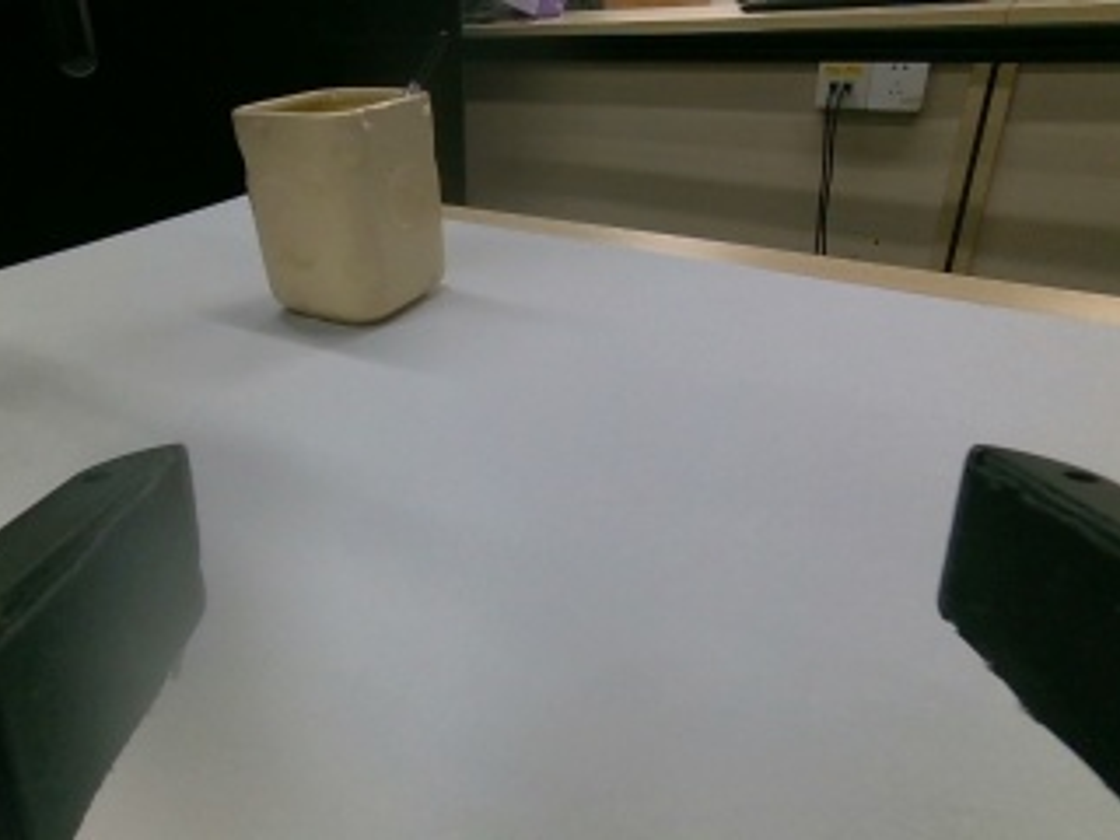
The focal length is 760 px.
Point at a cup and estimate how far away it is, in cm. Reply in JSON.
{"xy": [334, 145], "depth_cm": 35.4}
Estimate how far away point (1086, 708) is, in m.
0.069
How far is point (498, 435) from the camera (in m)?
0.301
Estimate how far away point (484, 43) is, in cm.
142.9
